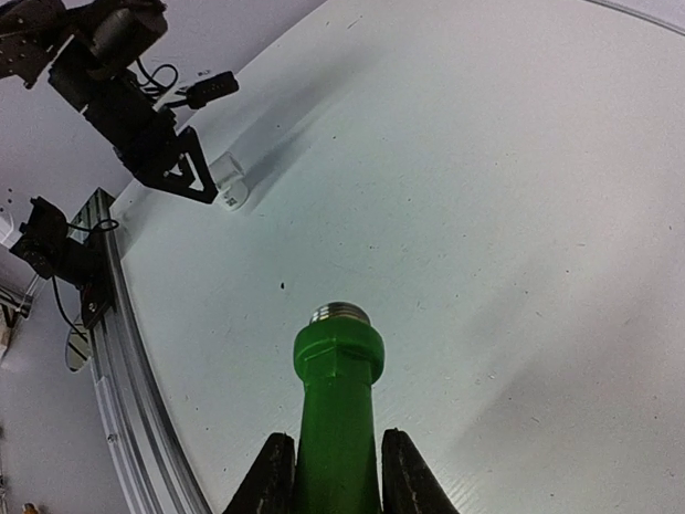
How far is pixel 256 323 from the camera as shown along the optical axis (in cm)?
34.3

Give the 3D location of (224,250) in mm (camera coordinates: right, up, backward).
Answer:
(-130, 7, -408)

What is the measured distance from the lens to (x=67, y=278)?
457mm

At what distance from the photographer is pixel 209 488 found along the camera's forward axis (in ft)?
0.93

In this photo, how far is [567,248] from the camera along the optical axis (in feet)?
0.82

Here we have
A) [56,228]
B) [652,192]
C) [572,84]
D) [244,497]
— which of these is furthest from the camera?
[56,228]

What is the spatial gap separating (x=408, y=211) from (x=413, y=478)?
27.2 cm

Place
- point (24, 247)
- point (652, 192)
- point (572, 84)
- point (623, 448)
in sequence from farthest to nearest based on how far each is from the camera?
1. point (24, 247)
2. point (572, 84)
3. point (652, 192)
4. point (623, 448)

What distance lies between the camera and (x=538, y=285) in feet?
0.81

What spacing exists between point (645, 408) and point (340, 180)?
0.33 meters

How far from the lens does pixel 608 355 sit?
204 millimetres

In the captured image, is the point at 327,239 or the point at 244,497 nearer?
the point at 244,497

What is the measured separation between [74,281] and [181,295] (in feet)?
0.72

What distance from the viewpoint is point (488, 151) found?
0.32m

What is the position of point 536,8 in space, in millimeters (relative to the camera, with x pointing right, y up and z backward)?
(252, 322, -377)

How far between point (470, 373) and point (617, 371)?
103 millimetres

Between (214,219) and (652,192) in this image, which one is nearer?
(652,192)

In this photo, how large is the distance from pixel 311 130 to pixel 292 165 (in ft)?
0.17

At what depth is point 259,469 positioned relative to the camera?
0.237ft

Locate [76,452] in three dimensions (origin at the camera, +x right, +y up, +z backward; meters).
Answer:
(-0.346, -0.255, -0.367)

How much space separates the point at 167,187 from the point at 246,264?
0.374ft

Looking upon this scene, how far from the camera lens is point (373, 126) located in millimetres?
392
